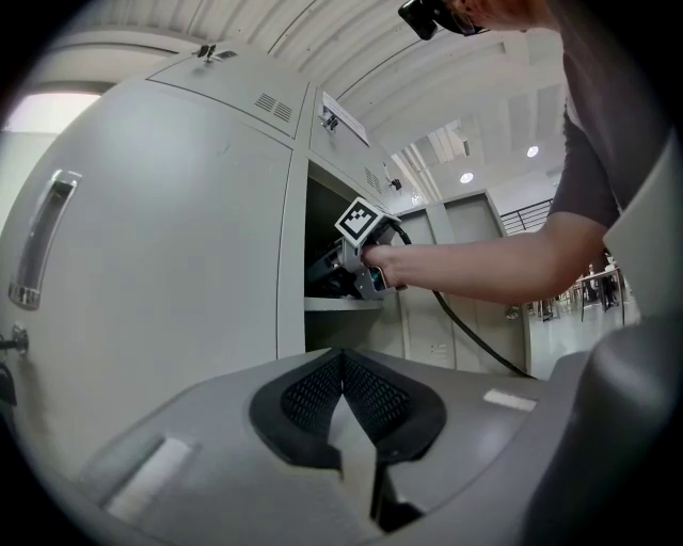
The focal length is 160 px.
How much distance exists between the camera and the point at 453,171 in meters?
3.711

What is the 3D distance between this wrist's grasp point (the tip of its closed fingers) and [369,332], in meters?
0.318

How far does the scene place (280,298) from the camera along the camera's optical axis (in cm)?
14.6

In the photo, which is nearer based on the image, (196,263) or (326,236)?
(196,263)

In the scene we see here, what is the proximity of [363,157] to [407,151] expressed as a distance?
4.261m

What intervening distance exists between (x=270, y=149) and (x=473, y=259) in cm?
30.7

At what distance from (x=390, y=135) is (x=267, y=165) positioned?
1.685 m

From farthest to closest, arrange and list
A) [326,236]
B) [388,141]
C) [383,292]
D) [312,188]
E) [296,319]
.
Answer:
[388,141] > [326,236] > [312,188] > [383,292] > [296,319]

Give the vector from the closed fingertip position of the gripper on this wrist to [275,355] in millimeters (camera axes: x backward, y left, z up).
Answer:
(-18, 66, -22)

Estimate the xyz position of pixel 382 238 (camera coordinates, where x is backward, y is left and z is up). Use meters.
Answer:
(-0.271, -0.072, 0.058)

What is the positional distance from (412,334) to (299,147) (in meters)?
0.416

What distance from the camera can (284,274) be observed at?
156mm

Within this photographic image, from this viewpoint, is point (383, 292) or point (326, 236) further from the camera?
point (326, 236)

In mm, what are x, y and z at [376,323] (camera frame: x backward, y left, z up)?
(-394, -90, -133)

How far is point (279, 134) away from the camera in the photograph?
19.2 cm

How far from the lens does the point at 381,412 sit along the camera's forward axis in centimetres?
6.5

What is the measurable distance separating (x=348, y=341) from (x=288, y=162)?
1.465 feet

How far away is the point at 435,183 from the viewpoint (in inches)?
163.54

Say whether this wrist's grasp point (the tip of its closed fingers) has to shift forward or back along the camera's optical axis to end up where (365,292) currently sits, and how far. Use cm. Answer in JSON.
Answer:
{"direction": "forward", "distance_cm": 14.3}

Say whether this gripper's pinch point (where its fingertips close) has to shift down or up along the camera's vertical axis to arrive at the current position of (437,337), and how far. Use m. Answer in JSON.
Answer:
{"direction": "down", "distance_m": 0.083}

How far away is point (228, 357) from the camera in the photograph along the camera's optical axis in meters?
0.100

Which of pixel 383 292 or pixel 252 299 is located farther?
pixel 383 292

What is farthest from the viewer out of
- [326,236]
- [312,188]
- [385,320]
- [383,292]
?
[326,236]

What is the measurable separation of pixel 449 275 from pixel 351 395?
0.191 metres

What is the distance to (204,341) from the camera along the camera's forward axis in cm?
9.1

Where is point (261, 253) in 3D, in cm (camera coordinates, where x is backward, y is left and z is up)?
(-14.3, 7.5, 1.7)

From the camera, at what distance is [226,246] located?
12.0cm
